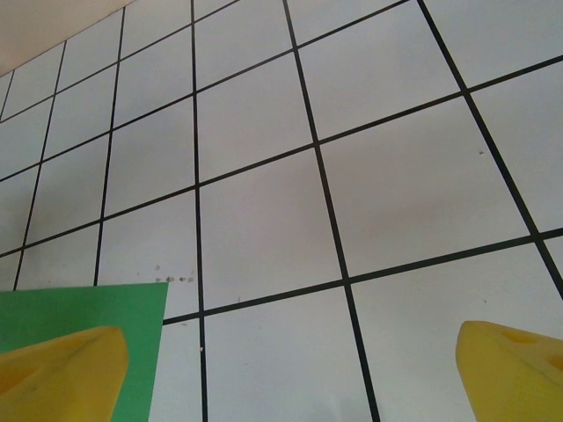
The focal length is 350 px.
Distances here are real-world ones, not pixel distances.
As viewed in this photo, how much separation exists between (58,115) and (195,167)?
0.768 ft

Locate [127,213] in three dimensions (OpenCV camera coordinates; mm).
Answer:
(-132, -1, 296)

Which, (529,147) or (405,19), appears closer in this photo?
(529,147)

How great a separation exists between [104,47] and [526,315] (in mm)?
487

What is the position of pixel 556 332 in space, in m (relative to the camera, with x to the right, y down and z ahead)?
(0.127, 0.054, 0.159)

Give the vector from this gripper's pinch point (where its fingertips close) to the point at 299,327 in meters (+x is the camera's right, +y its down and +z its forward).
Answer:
(0.009, 0.032, 0.111)

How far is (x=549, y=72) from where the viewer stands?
0.667 feet

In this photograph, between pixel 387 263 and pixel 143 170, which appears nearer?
pixel 387 263

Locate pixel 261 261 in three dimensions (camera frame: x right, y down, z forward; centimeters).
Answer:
(-1.3, 3.1, 23.0)

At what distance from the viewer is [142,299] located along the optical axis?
256 millimetres

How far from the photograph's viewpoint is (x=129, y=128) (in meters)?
0.34

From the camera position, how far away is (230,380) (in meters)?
0.21

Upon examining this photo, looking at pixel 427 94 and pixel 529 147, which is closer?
pixel 529 147

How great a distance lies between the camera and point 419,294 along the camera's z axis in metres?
0.19

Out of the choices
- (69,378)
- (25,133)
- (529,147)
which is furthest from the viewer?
(25,133)

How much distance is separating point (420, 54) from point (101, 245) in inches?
11.43

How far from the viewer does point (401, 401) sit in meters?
0.17

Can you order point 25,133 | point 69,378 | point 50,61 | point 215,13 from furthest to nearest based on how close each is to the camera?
1. point 50,61
2. point 25,133
3. point 215,13
4. point 69,378

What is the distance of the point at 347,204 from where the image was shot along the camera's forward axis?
22.1 centimetres

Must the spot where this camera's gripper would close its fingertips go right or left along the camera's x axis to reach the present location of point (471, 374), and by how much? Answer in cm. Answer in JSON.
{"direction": "right", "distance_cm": 4.6}

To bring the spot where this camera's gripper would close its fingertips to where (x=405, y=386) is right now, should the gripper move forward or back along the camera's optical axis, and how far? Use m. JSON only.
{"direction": "forward", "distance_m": 0.080}

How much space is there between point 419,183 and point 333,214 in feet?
0.18

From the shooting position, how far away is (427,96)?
0.23 metres

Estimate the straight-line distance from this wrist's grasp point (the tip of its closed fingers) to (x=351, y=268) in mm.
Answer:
119

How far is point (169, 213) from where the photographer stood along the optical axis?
0.28m

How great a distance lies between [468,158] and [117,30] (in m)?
0.42

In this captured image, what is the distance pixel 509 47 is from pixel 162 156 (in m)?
0.27
